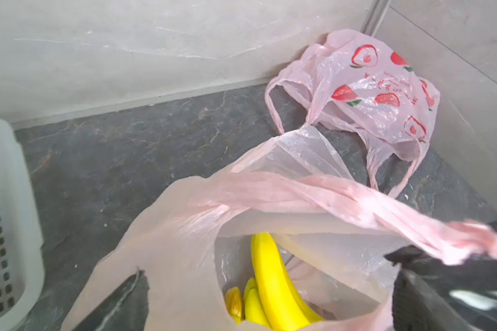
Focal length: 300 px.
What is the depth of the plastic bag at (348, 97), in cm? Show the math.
True size ≈ 35.1 cm
Endpoints: (291, 63), (428, 145)
Size in the image = √((428 - 291)² + (145 - 63)²) = 160 px
Distance = focal length × true size / size in the image = 300 × 35.1 / 160 = 65.8 cm
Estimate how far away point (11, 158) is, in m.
0.36
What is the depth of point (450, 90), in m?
0.73
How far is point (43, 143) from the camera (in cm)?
49.4
